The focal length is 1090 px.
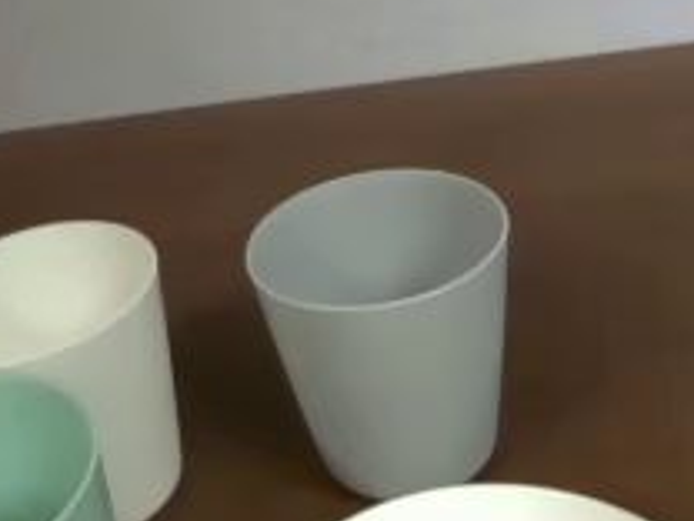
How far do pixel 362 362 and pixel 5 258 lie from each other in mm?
130

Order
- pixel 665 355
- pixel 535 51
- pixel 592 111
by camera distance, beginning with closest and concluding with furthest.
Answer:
1. pixel 665 355
2. pixel 592 111
3. pixel 535 51

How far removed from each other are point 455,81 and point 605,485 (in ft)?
1.061

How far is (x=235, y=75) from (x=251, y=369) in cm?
26.3

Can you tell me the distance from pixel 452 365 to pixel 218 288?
0.177 m

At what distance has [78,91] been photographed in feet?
2.096

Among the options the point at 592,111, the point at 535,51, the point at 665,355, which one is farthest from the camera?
the point at 535,51

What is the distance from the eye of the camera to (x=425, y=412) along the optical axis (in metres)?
0.317

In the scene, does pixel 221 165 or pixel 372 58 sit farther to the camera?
pixel 372 58

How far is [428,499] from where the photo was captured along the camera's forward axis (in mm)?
278

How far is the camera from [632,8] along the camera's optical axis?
1.958 feet

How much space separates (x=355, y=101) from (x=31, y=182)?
7.29 inches

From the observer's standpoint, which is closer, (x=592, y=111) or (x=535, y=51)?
(x=592, y=111)

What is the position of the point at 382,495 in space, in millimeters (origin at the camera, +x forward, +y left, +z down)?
(341, -10, 73)

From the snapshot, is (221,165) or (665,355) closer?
(665,355)

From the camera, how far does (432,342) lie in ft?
0.986

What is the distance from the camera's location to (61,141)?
624 mm

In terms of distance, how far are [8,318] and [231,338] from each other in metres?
0.100

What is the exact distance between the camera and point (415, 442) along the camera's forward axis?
32.4 cm

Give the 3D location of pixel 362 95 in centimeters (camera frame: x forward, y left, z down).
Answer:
(61.3, -0.8, -9.4)

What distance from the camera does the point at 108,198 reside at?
55.5cm

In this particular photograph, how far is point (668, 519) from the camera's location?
32.4cm

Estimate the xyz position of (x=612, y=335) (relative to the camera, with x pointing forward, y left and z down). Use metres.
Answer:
(0.399, -0.095, 0.027)
